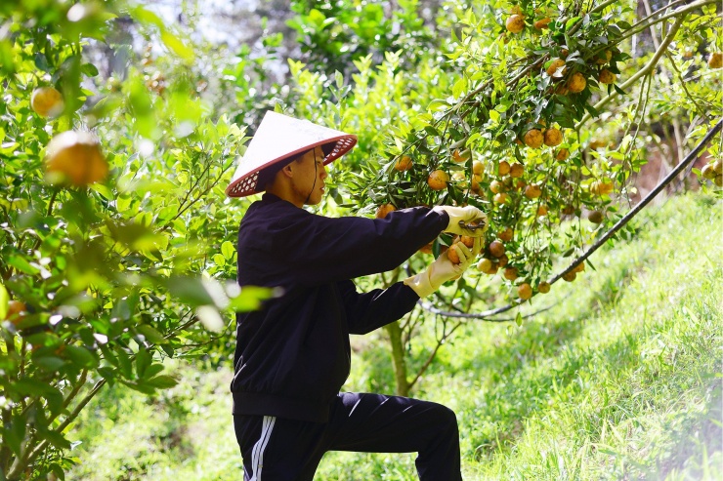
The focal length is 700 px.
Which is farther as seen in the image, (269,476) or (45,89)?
(269,476)

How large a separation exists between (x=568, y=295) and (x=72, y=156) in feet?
16.0

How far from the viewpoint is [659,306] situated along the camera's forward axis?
371 cm

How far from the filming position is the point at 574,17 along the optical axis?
234 centimetres

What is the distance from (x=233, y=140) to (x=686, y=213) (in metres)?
3.89

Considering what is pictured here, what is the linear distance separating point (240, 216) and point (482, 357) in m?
2.78

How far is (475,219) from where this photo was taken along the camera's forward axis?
2158 millimetres

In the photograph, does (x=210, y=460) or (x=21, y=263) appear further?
(x=210, y=460)

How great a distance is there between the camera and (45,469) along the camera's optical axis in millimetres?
2336

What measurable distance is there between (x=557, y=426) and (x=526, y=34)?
5.21 ft

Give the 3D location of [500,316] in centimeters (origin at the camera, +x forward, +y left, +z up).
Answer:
(593, -117, -64)

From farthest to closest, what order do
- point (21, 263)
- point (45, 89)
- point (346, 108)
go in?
point (346, 108) → point (45, 89) → point (21, 263)

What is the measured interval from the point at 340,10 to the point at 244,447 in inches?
140

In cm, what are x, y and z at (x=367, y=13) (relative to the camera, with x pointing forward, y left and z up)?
(479, -4, 155)

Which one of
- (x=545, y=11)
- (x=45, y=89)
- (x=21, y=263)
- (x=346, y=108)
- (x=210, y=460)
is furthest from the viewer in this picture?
(x=210, y=460)

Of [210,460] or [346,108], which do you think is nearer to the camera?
[346,108]

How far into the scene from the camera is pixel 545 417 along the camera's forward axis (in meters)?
3.07

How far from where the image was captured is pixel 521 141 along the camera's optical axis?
235cm

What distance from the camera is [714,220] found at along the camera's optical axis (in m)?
4.35

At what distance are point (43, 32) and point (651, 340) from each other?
266 cm

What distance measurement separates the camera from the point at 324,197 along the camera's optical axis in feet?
10.8

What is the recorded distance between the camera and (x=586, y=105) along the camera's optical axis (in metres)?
2.30

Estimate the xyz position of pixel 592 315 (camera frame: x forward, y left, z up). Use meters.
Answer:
(4.61, -1.51, -0.49)
